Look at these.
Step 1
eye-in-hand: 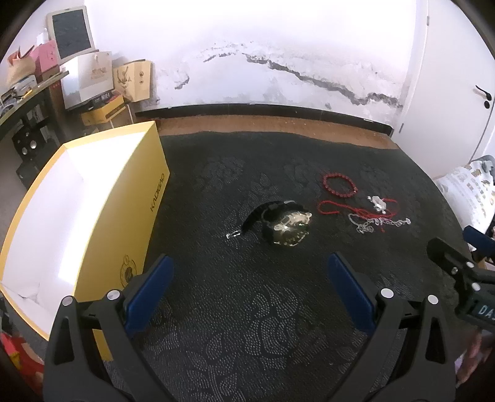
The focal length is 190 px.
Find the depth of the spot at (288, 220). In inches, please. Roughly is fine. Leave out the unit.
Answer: 8
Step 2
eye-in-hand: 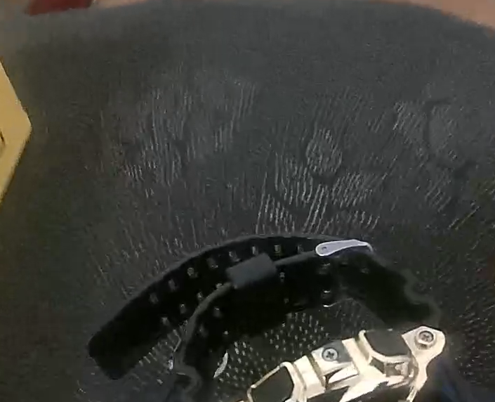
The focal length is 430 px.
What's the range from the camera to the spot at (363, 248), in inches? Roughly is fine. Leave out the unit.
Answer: 5
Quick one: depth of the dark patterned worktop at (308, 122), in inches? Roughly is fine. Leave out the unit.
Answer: 9
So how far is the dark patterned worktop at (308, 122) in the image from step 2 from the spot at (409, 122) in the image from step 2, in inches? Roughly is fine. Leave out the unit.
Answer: 2
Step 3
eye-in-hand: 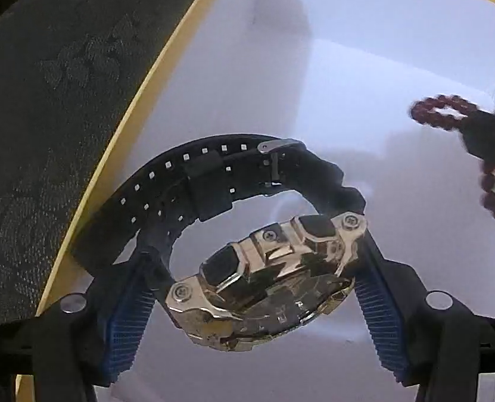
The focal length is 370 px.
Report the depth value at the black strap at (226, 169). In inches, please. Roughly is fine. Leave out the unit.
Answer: 5
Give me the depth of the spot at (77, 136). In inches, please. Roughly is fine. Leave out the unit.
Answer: 9
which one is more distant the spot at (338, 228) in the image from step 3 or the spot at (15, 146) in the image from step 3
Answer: spot at (15, 146) in the image from step 3
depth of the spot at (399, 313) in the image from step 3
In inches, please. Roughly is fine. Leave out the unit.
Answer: 3
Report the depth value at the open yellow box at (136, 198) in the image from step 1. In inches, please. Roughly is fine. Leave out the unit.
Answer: 8
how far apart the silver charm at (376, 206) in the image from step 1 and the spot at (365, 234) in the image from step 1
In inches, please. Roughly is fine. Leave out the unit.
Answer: 3
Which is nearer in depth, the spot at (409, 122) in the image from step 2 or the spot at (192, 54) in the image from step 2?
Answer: spot at (409, 122) in the image from step 2
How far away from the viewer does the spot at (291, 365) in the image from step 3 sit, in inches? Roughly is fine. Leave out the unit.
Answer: 7
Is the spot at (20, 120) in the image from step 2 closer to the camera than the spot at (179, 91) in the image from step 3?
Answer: no
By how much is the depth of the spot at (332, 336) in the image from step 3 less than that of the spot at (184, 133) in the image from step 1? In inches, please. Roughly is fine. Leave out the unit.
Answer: 43
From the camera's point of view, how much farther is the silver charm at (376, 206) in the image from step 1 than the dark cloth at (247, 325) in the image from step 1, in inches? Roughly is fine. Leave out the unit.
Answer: 4
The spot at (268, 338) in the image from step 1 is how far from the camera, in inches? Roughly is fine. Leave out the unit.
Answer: 6
